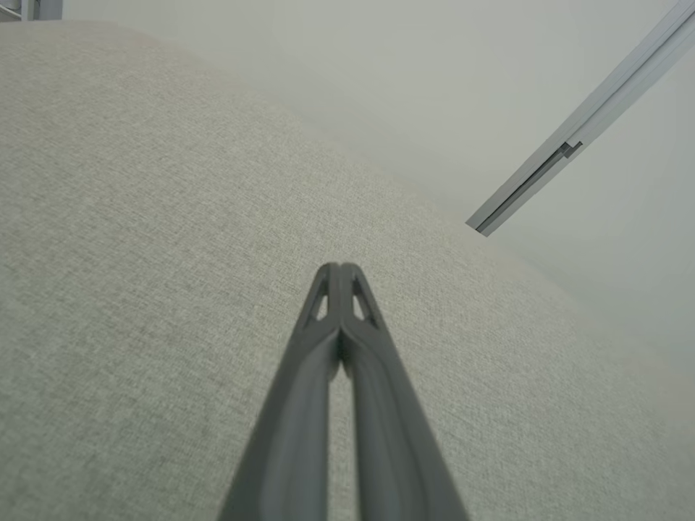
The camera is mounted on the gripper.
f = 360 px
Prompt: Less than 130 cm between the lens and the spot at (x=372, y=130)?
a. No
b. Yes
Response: b

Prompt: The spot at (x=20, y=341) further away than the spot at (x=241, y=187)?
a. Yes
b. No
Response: b

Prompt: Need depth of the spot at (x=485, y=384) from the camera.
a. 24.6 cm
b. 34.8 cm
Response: a

